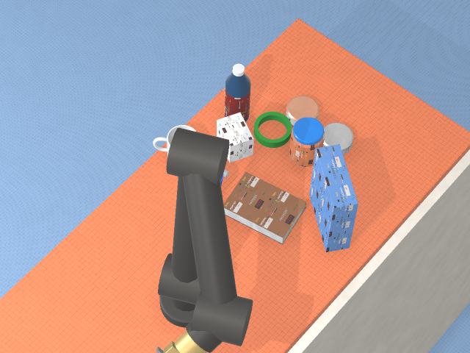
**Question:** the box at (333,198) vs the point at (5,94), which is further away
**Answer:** the point at (5,94)

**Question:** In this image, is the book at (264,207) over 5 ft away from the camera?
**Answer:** yes

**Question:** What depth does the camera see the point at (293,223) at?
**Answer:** 10.0 ft

